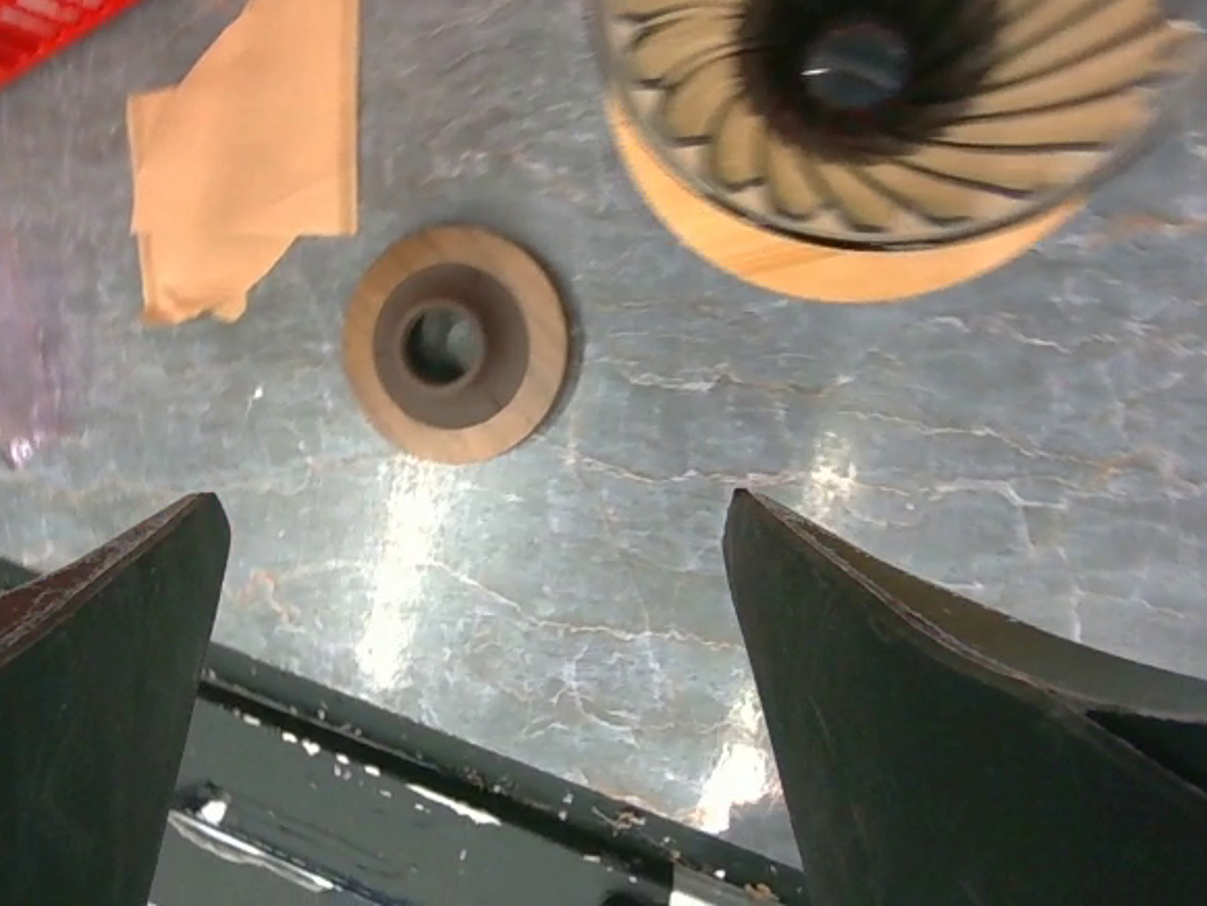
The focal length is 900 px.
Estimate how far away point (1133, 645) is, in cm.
32.3
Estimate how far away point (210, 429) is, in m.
0.429
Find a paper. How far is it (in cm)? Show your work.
Position in the image: (246, 136)
Edges: (243, 11), (243, 310)
Span in the image = 310 - 11 = 299 px
Actual span ~ 13.7 cm
Distance = focal length * actual span / span in the image = 900 * 13.7 / 299 = 41.2 cm
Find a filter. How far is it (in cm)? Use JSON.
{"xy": [894, 69], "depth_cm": 21.8}
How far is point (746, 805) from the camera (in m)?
0.366
